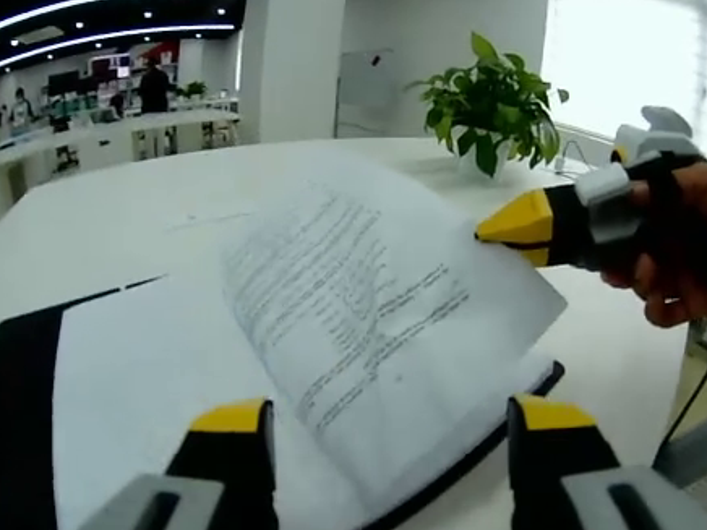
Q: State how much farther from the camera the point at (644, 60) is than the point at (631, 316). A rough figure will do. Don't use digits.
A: ninety-seven centimetres
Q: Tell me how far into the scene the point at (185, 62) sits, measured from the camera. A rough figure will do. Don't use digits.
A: five hundred twenty-seven centimetres
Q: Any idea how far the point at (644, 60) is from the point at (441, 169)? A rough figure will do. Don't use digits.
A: one hundred ninety-four centimetres
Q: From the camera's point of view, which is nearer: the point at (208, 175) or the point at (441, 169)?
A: the point at (208, 175)
